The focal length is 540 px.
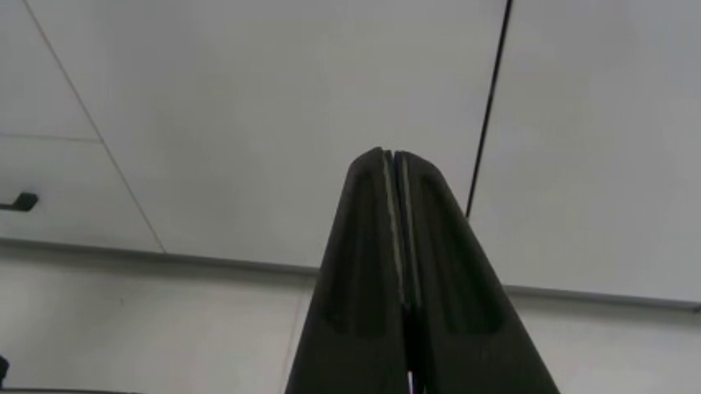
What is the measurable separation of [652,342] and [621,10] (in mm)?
536

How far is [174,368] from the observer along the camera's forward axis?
744 mm

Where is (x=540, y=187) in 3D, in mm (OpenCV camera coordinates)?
(210, -10, 596)

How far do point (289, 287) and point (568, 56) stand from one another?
1.712ft

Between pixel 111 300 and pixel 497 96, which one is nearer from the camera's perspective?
pixel 497 96

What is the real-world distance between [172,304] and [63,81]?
0.395 m

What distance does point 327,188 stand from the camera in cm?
62.2

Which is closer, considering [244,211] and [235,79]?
[235,79]

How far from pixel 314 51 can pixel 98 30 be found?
19.0 cm

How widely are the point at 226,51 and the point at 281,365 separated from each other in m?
0.449

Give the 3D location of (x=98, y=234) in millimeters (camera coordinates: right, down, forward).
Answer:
(-347, 53, 739)

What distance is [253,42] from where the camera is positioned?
466 millimetres

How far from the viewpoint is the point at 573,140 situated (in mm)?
535

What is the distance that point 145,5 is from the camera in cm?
44.3

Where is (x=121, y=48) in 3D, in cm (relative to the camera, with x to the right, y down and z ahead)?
(-20.6, -13.3, 48.0)

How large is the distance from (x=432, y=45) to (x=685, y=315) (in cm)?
61.8

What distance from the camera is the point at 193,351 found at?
758 mm

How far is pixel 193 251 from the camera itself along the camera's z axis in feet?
2.470

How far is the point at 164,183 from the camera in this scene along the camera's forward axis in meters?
0.635

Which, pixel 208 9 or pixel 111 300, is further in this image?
pixel 111 300

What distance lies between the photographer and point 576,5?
0.418 metres
